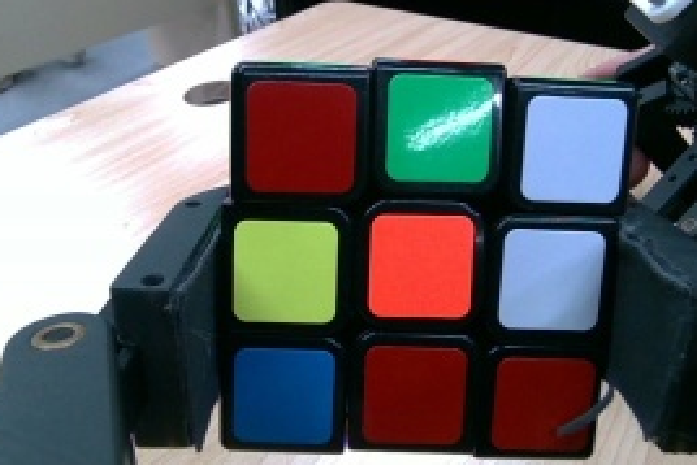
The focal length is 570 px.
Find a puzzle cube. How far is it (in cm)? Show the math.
Position in the image: (427, 258)
Endpoints: (219, 249), (611, 267)
Apparent size = √((611 − 219)² + (267 − 249)²) = 392 px
True size ≈ 5.9 cm
Depth = focal length × true size / apparent size = 570 × 5.9 / 392 = 8.6 cm
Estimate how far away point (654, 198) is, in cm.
21.0
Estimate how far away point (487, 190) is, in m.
0.085
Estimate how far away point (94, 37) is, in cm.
156.9
